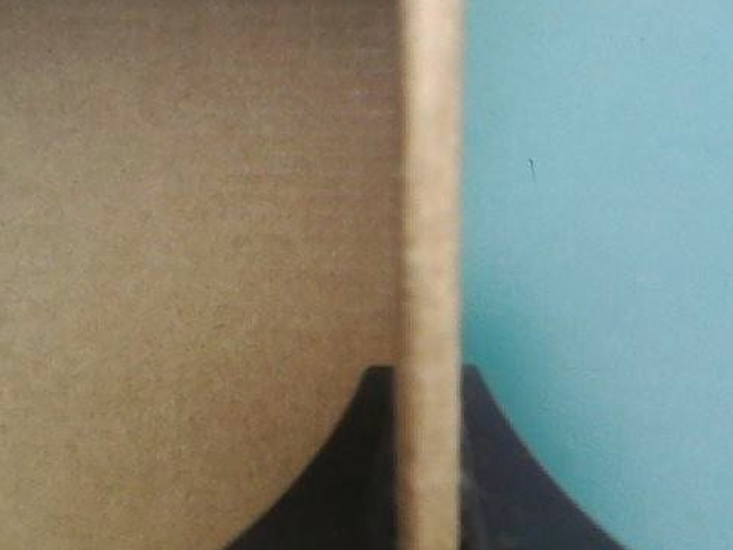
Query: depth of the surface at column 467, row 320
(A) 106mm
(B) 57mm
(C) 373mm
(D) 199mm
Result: C
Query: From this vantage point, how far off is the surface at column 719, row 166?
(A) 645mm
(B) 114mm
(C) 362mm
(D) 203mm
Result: C
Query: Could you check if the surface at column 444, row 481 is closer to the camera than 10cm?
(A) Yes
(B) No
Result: A
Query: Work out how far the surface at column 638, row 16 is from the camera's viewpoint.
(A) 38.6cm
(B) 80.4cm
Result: A
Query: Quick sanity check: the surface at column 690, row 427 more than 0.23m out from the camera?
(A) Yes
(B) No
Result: A
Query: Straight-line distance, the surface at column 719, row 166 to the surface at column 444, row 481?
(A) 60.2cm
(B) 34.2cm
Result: B
